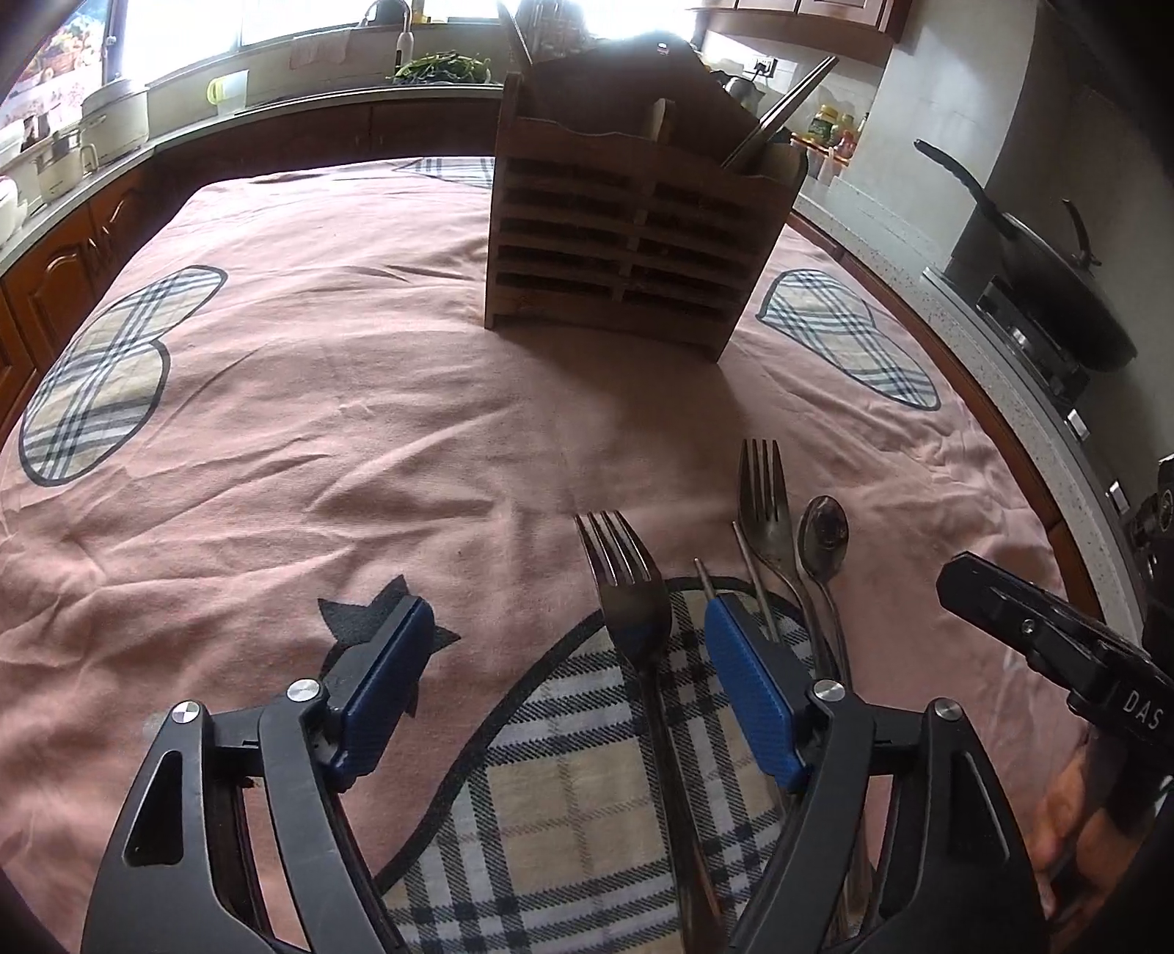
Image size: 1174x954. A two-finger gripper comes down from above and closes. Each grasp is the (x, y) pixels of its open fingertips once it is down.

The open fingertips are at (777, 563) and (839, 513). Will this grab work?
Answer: Yes

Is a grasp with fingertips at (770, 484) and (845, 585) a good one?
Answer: No

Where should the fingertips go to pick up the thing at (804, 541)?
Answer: [[765, 577], [844, 503]]

